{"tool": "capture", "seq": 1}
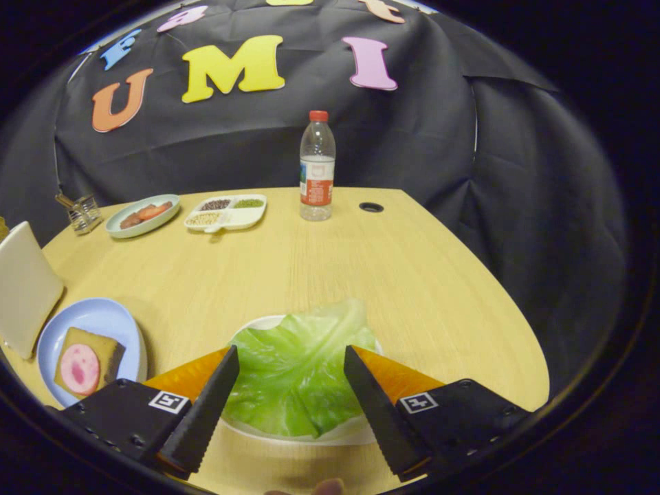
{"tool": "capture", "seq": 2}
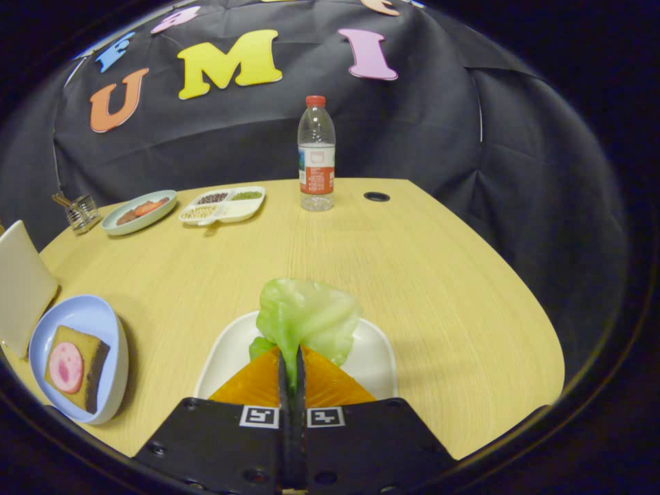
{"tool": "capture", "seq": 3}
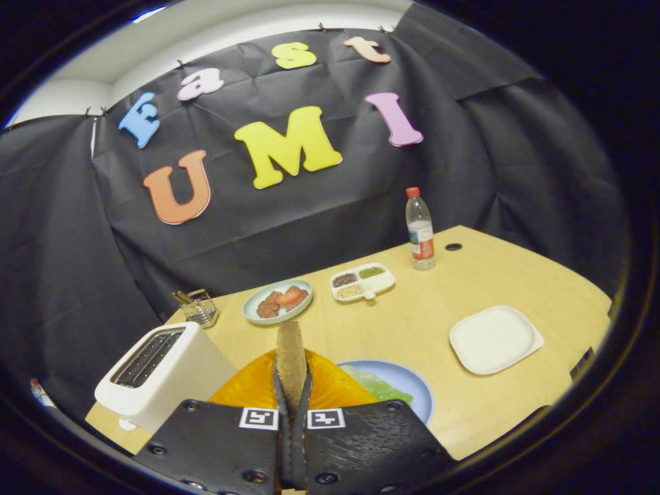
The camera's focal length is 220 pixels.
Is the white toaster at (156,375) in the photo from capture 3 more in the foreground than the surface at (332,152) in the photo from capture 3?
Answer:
yep
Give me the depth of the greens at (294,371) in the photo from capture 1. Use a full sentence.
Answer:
The range from the camera to the greens at (294,371) in the photo from capture 1 is 153 mm.
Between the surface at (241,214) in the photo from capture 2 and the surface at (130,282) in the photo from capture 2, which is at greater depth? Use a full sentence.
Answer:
When the surface at (241,214) in the photo from capture 2 and the surface at (130,282) in the photo from capture 2 are compared by camera distance, the farther is the surface at (241,214) in the photo from capture 2.
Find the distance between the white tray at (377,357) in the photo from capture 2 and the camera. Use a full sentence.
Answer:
The camera sees the white tray at (377,357) in the photo from capture 2 at a depth of 155 mm.
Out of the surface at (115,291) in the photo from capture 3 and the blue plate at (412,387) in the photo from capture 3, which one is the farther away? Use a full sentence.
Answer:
Measured from the camera, the farther of the surface at (115,291) in the photo from capture 3 and the blue plate at (412,387) in the photo from capture 3 is the surface at (115,291) in the photo from capture 3.
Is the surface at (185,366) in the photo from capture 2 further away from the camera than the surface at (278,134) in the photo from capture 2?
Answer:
nope
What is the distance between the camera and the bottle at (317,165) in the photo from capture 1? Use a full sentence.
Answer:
The camera depth at the bottle at (317,165) in the photo from capture 1 is 364 mm.
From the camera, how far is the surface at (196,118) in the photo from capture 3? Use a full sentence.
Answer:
Measured from the camera, the surface at (196,118) in the photo from capture 3 is 685 mm away.
